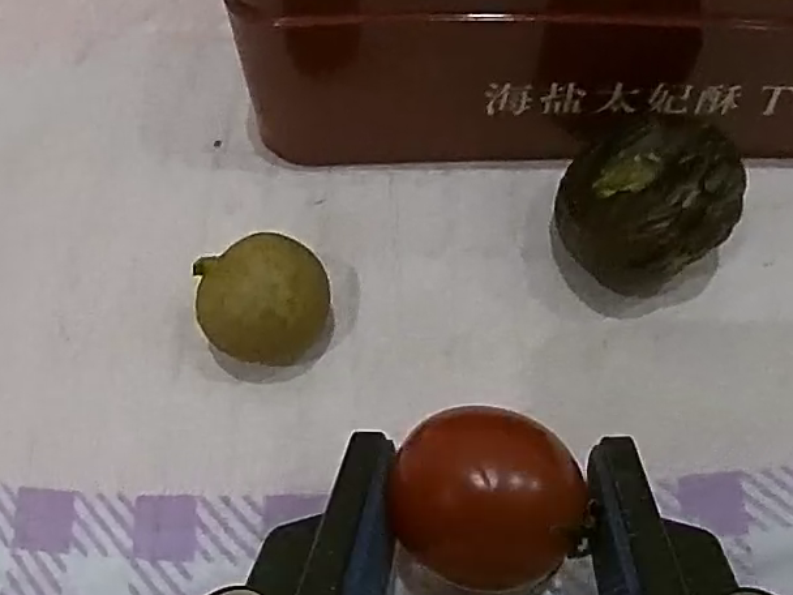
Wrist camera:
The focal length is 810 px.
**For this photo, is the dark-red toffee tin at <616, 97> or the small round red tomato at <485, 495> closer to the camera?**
The small round red tomato is the nearer one.

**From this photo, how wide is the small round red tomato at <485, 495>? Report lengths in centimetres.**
Maybe 2.8 centimetres.

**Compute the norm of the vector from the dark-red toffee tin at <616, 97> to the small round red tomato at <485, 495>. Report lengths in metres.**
About 0.096 metres.

